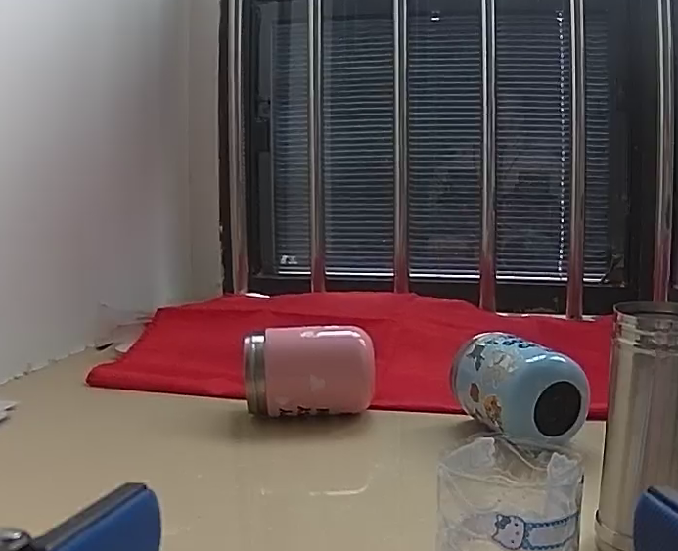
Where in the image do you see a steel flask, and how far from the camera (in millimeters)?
[657,431], 362 millimeters

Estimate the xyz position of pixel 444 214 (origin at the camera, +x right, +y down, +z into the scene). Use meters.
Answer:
(0.159, -0.093, 1.098)

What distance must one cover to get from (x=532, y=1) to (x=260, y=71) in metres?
0.447

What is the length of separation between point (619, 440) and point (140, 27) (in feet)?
3.086

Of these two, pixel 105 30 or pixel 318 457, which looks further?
pixel 105 30

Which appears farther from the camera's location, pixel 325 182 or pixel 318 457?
pixel 325 182

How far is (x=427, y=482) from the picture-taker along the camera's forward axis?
1.672 feet

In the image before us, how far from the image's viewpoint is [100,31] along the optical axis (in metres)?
0.948

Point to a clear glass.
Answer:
(511, 538)

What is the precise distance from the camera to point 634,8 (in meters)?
0.982

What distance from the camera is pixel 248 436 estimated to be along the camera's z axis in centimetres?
60.8

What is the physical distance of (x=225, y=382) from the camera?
75.5cm

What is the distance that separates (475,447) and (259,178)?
90.2 centimetres

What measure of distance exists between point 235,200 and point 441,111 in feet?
1.135

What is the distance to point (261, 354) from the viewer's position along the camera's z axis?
0.635 metres

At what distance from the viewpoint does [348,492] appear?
0.496 m

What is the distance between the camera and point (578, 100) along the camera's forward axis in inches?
38.32

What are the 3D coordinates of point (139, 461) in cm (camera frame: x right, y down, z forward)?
(-16.3, 14.7, 56.0)

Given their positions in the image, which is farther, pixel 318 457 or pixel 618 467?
pixel 318 457
